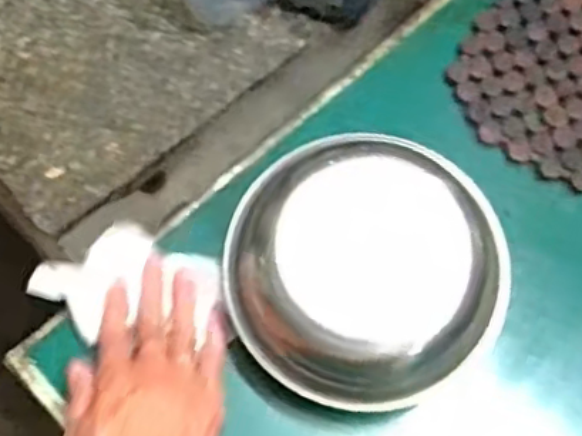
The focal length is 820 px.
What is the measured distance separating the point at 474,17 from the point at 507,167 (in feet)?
0.428

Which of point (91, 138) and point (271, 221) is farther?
point (91, 138)

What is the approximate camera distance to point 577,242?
614 millimetres

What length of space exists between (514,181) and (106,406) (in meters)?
0.343

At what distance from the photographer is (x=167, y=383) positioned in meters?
0.533

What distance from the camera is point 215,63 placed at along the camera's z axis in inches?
27.02

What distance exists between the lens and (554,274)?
0.607 meters

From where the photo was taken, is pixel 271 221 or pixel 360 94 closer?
pixel 271 221

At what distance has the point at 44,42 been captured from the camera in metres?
0.704

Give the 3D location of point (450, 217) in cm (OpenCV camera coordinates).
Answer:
(9.8, 0.0, 50.5)

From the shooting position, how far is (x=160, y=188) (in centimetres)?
85.7

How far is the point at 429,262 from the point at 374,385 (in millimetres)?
87

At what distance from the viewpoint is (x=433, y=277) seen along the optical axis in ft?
1.656

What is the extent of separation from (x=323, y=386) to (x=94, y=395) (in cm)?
14.7

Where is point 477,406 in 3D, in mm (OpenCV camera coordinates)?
(131, 132, 576)

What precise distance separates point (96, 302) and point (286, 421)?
0.502 ft

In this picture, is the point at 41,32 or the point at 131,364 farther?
the point at 41,32

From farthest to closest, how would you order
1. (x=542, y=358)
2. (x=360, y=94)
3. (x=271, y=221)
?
(x=360, y=94) > (x=542, y=358) > (x=271, y=221)

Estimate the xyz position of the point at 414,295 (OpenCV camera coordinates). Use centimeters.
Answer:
(7.7, 4.8, 50.7)

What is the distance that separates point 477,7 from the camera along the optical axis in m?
0.677

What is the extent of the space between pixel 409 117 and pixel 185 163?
0.295 m

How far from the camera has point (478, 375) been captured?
578 mm

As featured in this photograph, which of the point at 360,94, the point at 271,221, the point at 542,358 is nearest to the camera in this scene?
the point at 271,221
